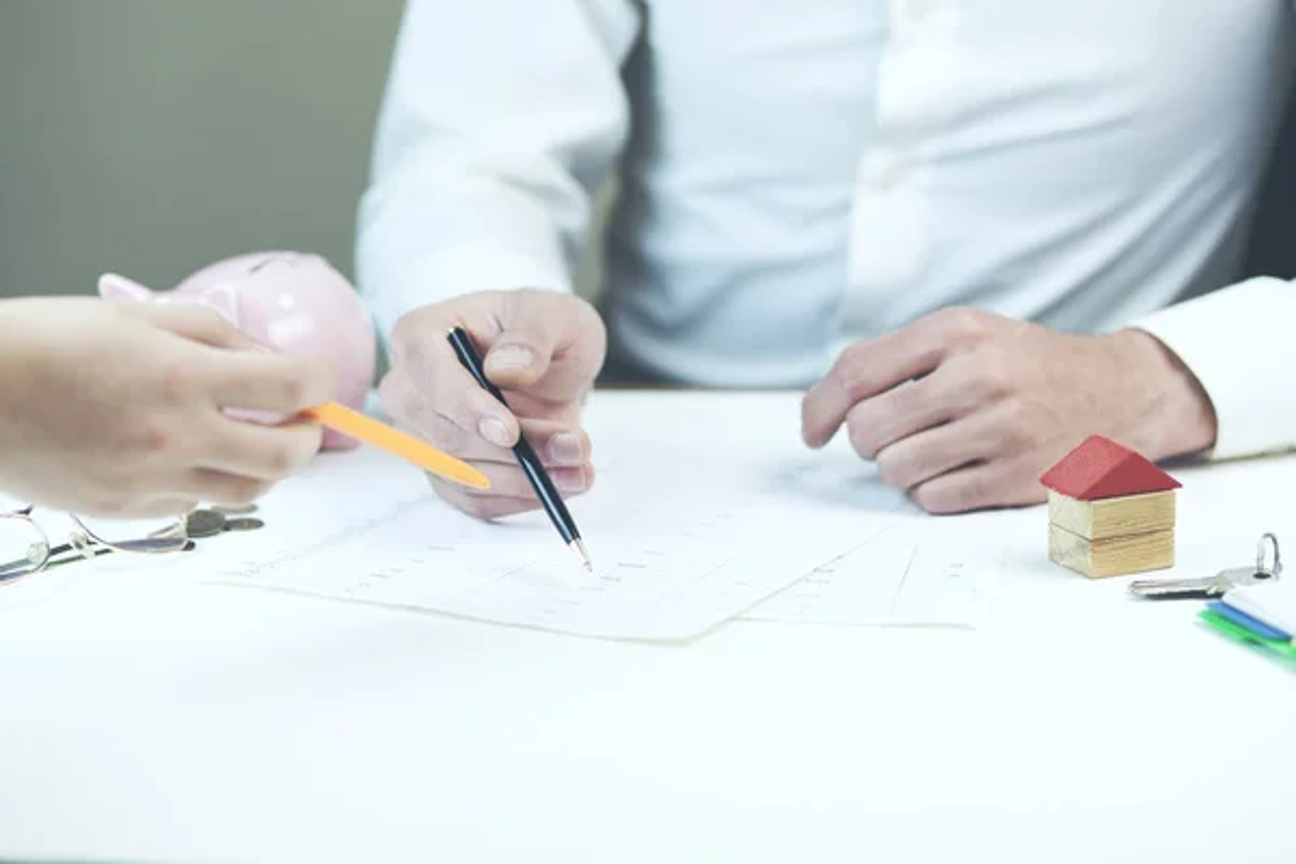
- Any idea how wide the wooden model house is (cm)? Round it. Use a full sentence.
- From the image, the width of the wooden model house is estimated at 6 cm.
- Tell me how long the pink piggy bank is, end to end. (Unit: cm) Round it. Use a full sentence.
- The longest visible dimension of the pink piggy bank is 16 cm.
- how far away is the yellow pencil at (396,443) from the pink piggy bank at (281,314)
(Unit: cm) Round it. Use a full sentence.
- Going straight from the pink piggy bank at (281,314) to the yellow pencil at (396,443) covers 32 cm.
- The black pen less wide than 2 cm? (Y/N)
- Y
